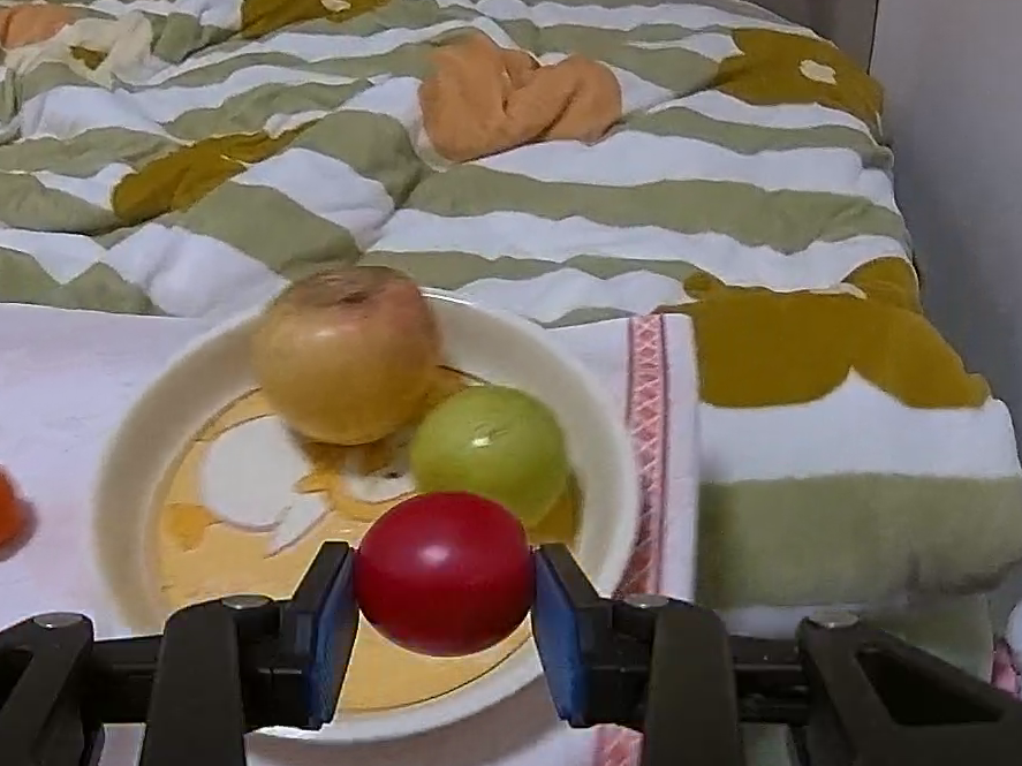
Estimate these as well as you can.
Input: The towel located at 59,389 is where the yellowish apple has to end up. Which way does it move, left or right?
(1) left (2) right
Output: 1
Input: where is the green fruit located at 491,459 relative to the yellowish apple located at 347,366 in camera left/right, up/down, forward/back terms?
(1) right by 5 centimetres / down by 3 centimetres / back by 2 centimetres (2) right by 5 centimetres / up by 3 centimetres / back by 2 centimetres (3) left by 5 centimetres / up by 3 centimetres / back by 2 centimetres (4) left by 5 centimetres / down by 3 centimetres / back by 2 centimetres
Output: 1
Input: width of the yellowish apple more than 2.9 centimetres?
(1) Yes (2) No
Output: 1
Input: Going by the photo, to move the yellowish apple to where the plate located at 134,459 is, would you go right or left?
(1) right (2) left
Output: 2
